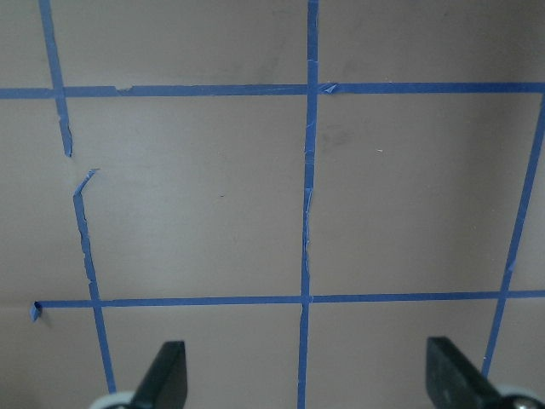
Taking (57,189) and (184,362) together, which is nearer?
(184,362)

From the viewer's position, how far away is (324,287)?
0.46 meters

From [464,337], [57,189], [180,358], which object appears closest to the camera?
[180,358]

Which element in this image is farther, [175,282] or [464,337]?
[464,337]

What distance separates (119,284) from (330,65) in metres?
0.33

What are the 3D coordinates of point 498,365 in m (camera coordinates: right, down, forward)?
(0.291, 0.207, 0.510)

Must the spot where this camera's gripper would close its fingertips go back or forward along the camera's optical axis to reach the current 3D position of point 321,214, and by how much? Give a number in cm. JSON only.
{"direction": "forward", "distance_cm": 26.7}

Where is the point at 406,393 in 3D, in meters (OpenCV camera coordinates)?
(0.175, 0.247, 0.519)

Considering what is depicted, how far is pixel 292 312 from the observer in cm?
47.0

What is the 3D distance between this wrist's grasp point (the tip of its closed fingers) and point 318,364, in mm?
369

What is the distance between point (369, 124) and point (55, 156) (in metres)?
0.32

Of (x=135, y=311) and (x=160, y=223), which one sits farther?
(x=135, y=311)

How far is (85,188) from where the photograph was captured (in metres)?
0.41

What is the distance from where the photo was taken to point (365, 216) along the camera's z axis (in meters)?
0.43

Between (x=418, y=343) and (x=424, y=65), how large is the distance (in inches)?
12.95

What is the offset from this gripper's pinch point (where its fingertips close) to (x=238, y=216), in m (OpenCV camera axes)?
(-0.050, -0.046, 0.265)

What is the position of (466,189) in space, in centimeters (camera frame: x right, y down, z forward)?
(20.6, -1.7, 42.3)

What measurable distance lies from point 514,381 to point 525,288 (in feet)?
0.47

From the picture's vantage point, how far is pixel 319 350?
1.609 ft

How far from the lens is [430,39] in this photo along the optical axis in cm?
37.0

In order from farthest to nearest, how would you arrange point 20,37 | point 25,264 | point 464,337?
1. point 464,337
2. point 25,264
3. point 20,37

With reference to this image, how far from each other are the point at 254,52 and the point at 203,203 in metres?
0.16

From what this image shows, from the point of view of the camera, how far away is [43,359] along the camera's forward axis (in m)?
0.48

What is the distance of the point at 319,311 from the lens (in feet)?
1.54

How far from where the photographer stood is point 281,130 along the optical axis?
0.40m

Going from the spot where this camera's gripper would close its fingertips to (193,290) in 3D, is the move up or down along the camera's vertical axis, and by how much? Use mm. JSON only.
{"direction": "down", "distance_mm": 40}

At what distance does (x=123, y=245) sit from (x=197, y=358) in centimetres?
17.0
